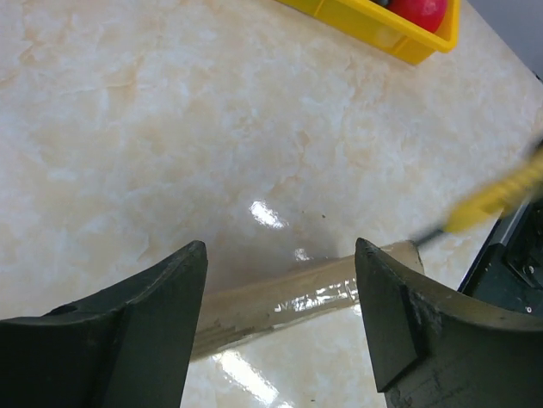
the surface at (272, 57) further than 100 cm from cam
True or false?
False.
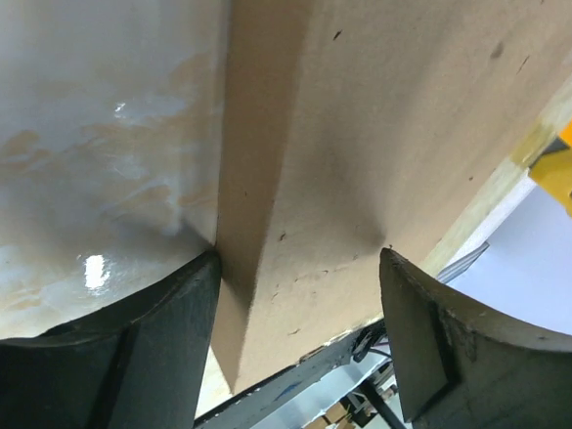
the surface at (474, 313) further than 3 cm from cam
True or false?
True.
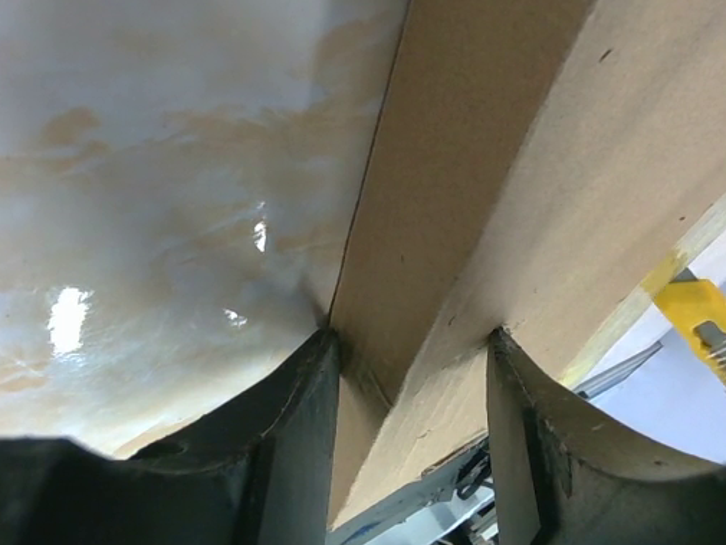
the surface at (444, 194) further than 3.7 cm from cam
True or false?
True.
